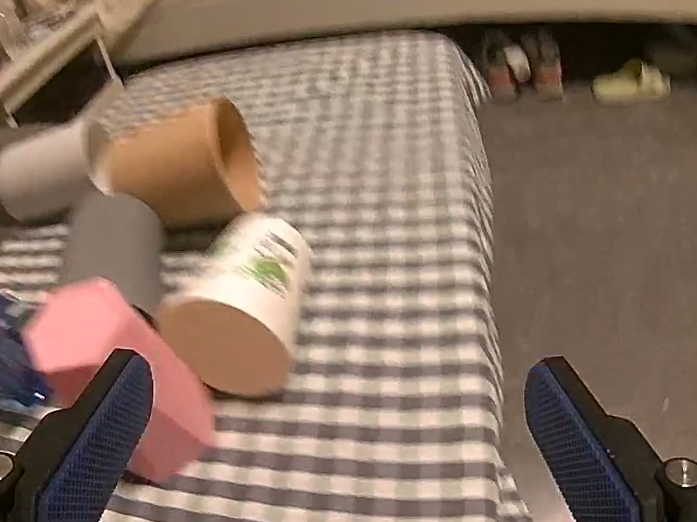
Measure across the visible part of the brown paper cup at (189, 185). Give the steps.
Physical span ~ 7.8 cm
Opposite edges: (164, 118), (204, 224)
Span in the image = sqrt((204 - 164)**2 + (224 - 118)**2) = 113 px
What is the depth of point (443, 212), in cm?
35.3
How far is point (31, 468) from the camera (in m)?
0.069
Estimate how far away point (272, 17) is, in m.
1.312
